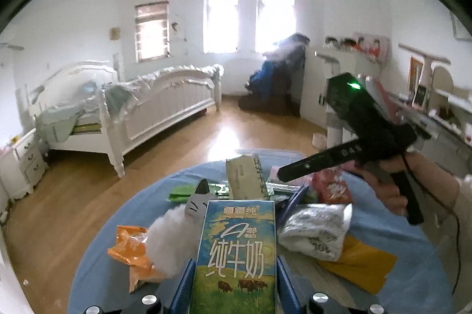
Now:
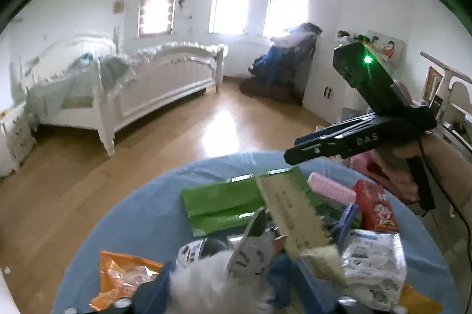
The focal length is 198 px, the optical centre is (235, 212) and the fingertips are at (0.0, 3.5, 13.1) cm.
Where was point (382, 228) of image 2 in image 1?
[334, 201]
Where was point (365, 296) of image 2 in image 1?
[306, 247]
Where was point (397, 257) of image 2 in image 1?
[343, 219]
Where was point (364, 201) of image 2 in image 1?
[318, 183]
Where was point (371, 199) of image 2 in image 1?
[326, 180]
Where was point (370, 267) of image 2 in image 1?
[310, 223]
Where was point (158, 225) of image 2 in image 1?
[152, 212]
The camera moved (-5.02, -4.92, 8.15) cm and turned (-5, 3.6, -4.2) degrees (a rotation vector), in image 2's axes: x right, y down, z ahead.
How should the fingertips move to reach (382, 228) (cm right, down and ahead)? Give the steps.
Match in image 1: (334, 201)
Lens distortion: too large to triangulate
Estimated depth ≈ 18.9 cm
Right of the camera ≈ 17.7 cm
Down from the camera ≈ 1.9 cm
Offset = (right, down, depth) - fingertips = (17.7, 1.9, 18.9) - (0.0, 3.5, 13.1) = (17.7, -1.6, 5.8) cm
Between the fingers? no
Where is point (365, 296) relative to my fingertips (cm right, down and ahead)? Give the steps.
Match in image 1: (306, 247)
Lens distortion: too large to triangulate
Estimated depth ≈ 12.7 cm
Right of the camera ≈ 10.8 cm
Down from the camera ≈ 7.0 cm
Offset = (right, down, depth) - fingertips = (10.8, 7.0, 12.7) - (0.0, 3.5, 13.1) = (10.8, 3.5, -0.4) cm
Between the fingers? no
